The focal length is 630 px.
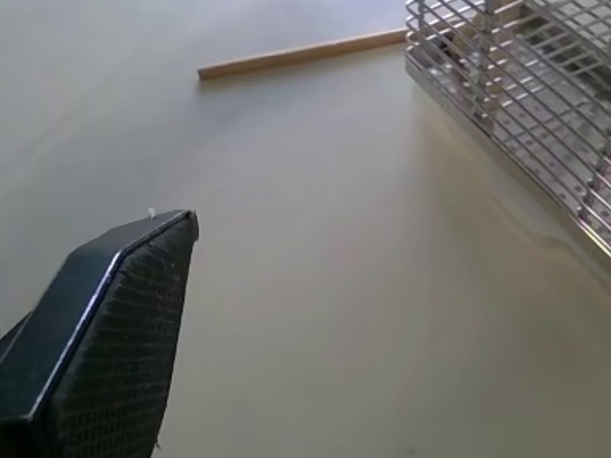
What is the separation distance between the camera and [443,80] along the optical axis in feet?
1.132

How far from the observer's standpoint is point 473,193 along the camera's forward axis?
1.010 ft

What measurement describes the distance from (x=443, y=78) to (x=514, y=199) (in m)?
0.086

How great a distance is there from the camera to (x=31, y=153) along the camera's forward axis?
0.364 metres

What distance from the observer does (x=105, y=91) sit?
388 mm

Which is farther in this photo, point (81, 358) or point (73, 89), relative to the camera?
point (73, 89)

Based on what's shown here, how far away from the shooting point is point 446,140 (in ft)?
1.086

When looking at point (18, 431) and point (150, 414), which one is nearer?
point (18, 431)

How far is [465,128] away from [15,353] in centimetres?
29.9

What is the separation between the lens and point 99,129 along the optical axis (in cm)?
36.8

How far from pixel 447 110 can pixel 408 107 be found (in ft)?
0.074

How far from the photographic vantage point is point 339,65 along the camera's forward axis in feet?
1.236

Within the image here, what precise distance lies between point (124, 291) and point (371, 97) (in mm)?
302

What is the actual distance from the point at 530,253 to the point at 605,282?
3.3 centimetres

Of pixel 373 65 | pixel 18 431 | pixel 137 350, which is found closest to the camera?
pixel 18 431

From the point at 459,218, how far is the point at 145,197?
0.162m

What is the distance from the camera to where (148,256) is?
0.082m

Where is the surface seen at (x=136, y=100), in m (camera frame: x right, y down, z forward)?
(-0.103, -0.078, 0.379)

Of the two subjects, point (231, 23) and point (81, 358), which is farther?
point (231, 23)

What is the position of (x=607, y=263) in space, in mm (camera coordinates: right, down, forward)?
(131, 15, 270)

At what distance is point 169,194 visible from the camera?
331mm

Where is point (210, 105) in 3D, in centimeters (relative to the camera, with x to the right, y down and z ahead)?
(-5.6, -7.4, 36.9)

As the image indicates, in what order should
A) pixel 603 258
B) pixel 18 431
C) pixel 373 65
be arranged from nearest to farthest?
pixel 18 431 < pixel 603 258 < pixel 373 65
